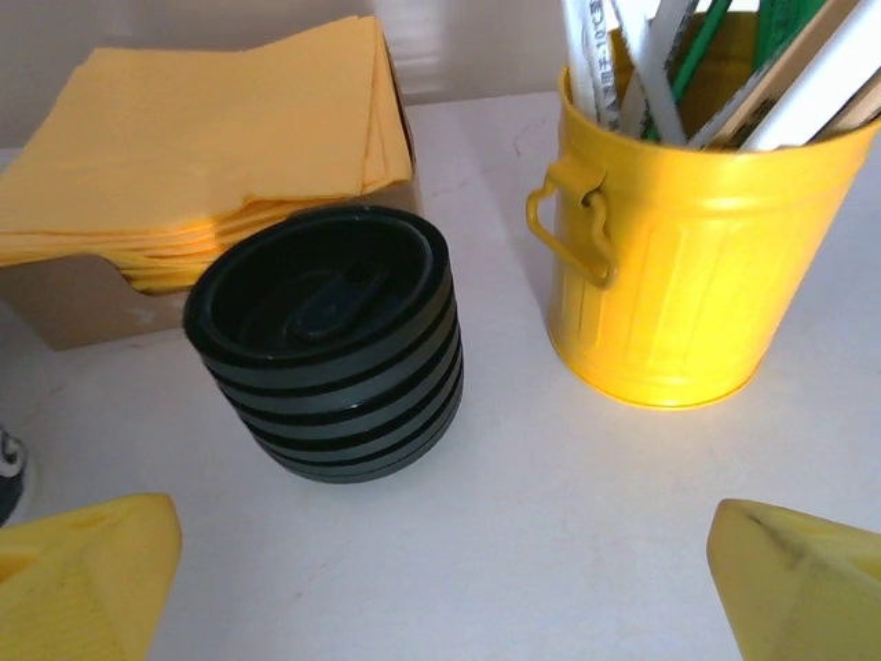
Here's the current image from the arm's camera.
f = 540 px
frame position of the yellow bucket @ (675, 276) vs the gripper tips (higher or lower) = Higher.
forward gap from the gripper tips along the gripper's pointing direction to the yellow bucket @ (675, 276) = 86 millimetres.
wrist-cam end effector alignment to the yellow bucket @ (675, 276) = Right by 70 millimetres, then up by 13 millimetres.
